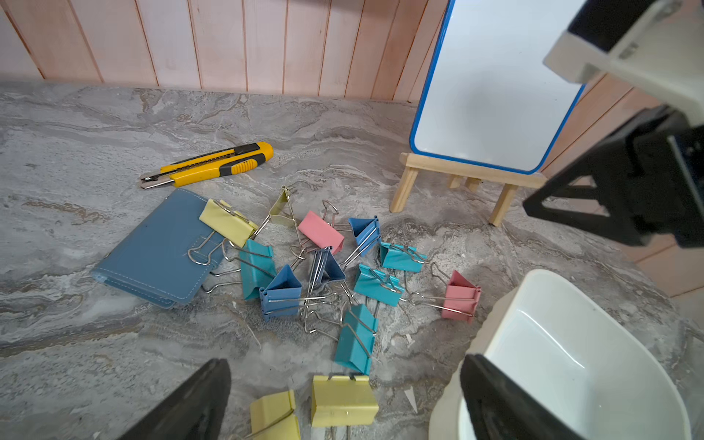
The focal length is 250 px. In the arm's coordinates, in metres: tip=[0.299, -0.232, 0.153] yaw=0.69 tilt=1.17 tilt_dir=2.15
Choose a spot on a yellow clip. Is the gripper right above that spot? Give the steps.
Yellow clip: pixel (345, 405)
Spot straight below the gripper: (301, 405)
Offset right in the picture ≈ 0.032 m
Offset up in the picture ≈ -0.002 m
Picture right, in the arm's axes = (cos(yaw), sin(yaw)) = (cos(0.69), sin(0.69)) = (0.771, 0.637)
Picture up, in the arm's axes = (-sin(yaw), cos(yaw)) = (-0.637, 0.771)
Move = offset right * picture right + offset up * picture up = 0.032 * (0.771, 0.637) + (-0.002) * (-0.637, 0.771) = (0.026, 0.019) m
New position = tip + move = (0.299, -0.232) + (0.026, 0.019) = (0.325, -0.213) m
Length of the move = sqrt(0.026^2 + 0.019^2) = 0.032 m
Lined up (within 0.02 m)? 0.032 >= 0.02, so no
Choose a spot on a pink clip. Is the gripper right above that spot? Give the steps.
Pink clip: pixel (314, 226)
Spot straight below the gripper: (301, 405)
Offset right in the picture ≈ -0.007 m (measured parallel to the ground, though from here the point appears right of the landing spot)
Offset up in the picture ≈ 0.152 m
Picture right, in the arm's axes = (cos(yaw), sin(yaw)) = (cos(0.69), sin(0.69)) = (0.771, 0.637)
Picture up, in the arm's axes = (-sin(yaw), cos(yaw)) = (-0.637, 0.771)
Move = offset right * picture right + offset up * picture up = -0.007 * (0.771, 0.637) + 0.152 * (-0.637, 0.771) = (-0.102, 0.113) m
New position = tip + move = (0.299, -0.232) + (-0.102, 0.113) = (0.197, -0.119) m
Length of the move = sqrt((-0.102)^2 + 0.113^2) = 0.152 m
Lined up (within 0.02 m)? 0.152 >= 0.02, so no
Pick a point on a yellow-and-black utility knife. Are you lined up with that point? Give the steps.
Yellow-and-black utility knife: pixel (231, 161)
Spot straight below the gripper: (301, 405)
Offset right in the picture ≈ -0.117 m
Offset up in the picture ≈ 0.230 m
Picture right, in the arm's axes = (cos(yaw), sin(yaw)) = (cos(0.69), sin(0.69)) = (0.771, 0.637)
Picture up, in the arm's axes = (-sin(yaw), cos(yaw)) = (-0.637, 0.771)
Move = offset right * picture right + offset up * picture up = -0.117 * (0.771, 0.637) + 0.230 * (-0.637, 0.771) = (-0.237, 0.103) m
New position = tip + move = (0.299, -0.232) + (-0.237, 0.103) = (0.062, -0.129) m
Length of the move = sqrt((-0.237)^2 + 0.103^2) = 0.258 m
Lined up (within 0.02 m)? 0.258 >= 0.02, so no
